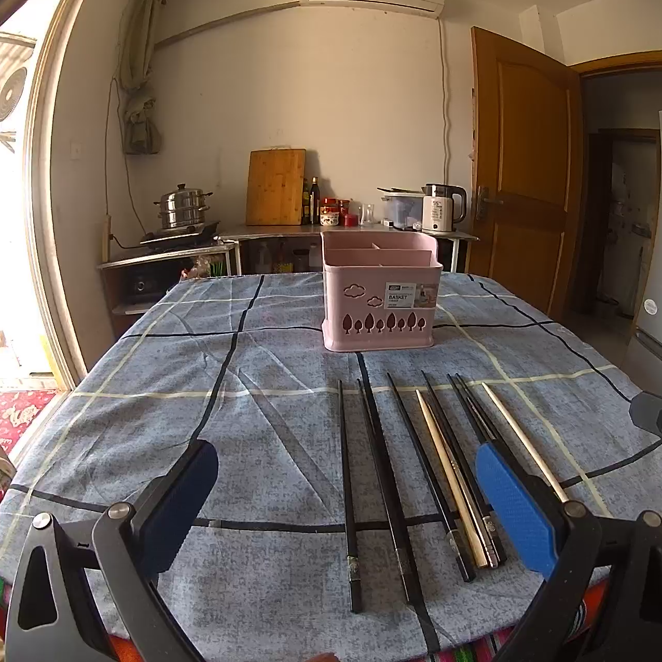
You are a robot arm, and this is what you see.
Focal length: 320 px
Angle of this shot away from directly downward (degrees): 65 deg
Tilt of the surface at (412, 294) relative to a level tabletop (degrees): 88 deg
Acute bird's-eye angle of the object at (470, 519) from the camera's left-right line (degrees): 88 deg
